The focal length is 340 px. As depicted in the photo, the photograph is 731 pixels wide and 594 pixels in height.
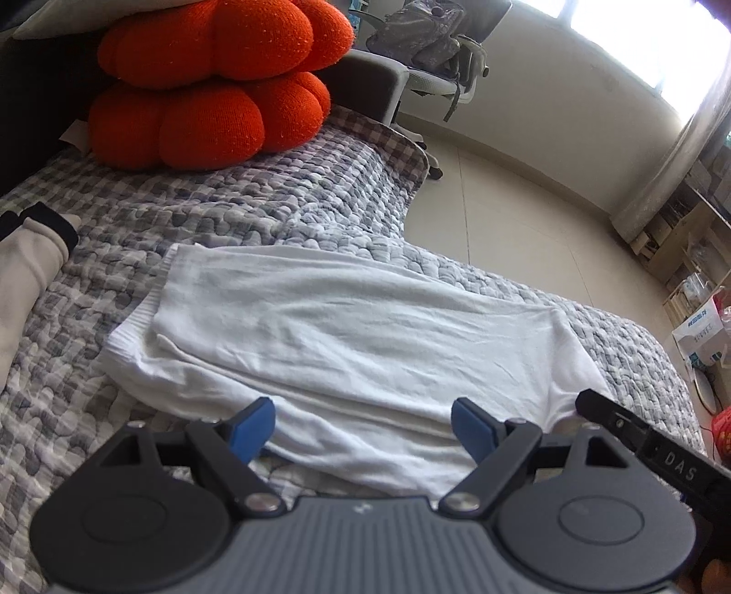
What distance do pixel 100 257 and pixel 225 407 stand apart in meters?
0.197

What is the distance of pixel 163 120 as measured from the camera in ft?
0.958

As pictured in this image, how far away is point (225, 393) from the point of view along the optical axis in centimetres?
17.9

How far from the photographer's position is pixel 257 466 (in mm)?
166

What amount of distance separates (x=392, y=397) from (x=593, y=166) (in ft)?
7.691

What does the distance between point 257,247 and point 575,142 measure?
223.6 cm

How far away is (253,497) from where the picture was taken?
2.39 inches

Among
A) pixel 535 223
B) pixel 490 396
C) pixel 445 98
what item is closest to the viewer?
pixel 490 396

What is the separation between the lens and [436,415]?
20.0 cm

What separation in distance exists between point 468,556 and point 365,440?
0.474 feet

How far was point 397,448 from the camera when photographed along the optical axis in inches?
7.35

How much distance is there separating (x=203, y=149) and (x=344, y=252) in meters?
0.214

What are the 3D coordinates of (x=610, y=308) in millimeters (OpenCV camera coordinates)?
(1103, -62, 1223)

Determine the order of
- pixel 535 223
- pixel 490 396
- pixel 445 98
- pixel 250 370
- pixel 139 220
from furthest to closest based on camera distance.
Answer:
1. pixel 445 98
2. pixel 535 223
3. pixel 139 220
4. pixel 490 396
5. pixel 250 370

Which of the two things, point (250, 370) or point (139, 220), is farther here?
point (139, 220)

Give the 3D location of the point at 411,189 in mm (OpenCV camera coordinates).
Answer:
(89, -239, 579)

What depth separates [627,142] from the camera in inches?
57.61

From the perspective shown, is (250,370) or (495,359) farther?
(495,359)

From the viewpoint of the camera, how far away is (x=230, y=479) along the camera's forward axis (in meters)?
0.066

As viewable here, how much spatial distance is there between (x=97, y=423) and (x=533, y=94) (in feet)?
7.446

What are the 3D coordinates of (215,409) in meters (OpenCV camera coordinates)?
(-0.083, 0.050, 0.178)

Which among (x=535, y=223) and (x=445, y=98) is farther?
(x=445, y=98)

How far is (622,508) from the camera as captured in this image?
0.151 ft
